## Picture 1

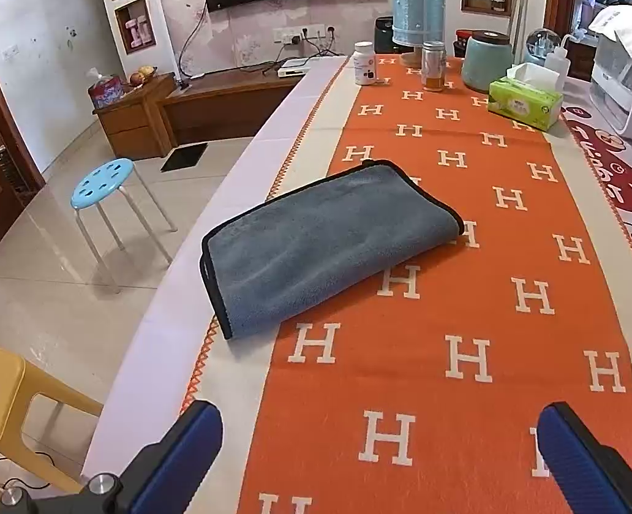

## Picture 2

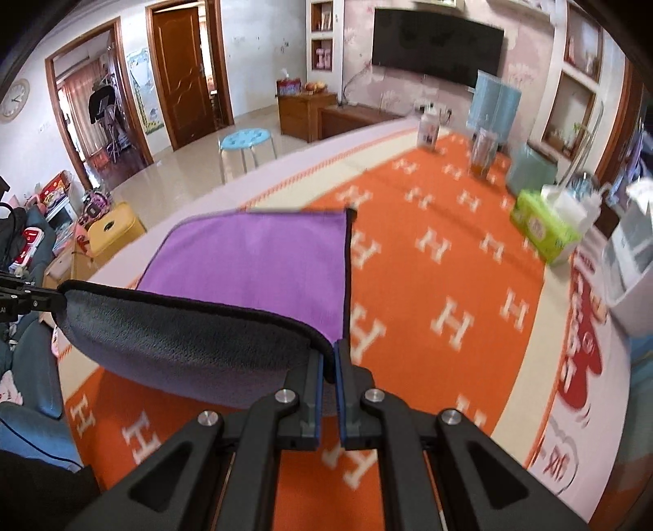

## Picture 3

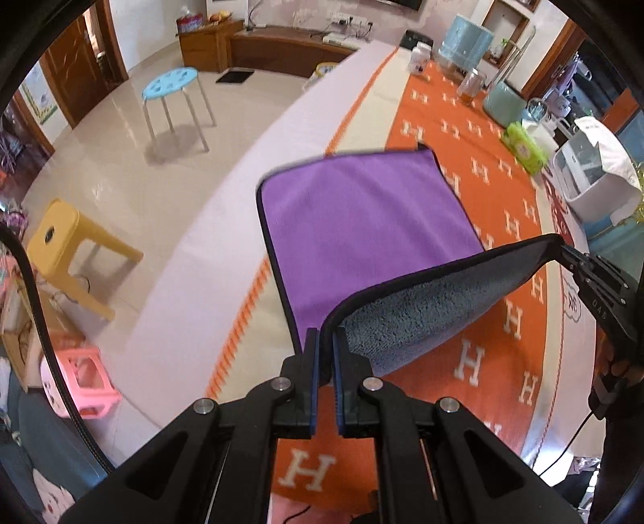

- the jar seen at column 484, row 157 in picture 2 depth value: 416 mm
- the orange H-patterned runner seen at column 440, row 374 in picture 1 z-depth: 313 mm
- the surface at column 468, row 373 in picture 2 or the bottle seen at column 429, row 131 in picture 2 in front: the surface at column 468, row 373 in picture 2
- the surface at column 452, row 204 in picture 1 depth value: 472 mm
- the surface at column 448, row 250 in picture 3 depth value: 285 mm
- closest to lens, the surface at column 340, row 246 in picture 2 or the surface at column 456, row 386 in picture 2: the surface at column 456, row 386 in picture 2
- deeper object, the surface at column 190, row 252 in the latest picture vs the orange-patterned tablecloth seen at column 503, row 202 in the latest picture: the orange-patterned tablecloth seen at column 503, row 202 in the latest picture
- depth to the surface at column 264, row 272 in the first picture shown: 407 mm
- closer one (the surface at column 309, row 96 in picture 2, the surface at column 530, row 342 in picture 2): the surface at column 530, row 342 in picture 2
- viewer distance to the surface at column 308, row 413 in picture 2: 73 mm
